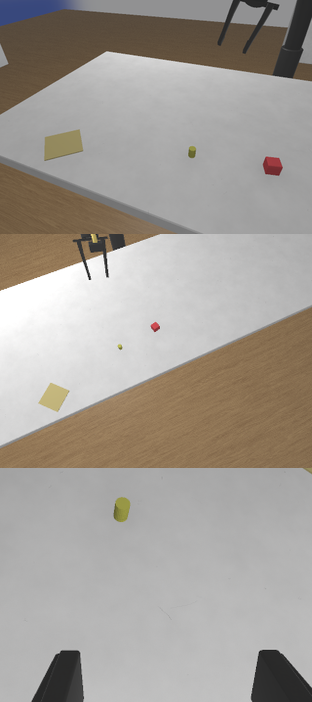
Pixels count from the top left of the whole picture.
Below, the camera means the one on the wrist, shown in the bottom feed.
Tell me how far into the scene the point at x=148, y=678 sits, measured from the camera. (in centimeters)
28.2 cm
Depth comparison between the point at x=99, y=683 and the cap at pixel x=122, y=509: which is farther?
the cap at pixel x=122, y=509
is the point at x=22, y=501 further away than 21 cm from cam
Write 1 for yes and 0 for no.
1
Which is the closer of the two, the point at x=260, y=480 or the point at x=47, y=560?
the point at x=47, y=560
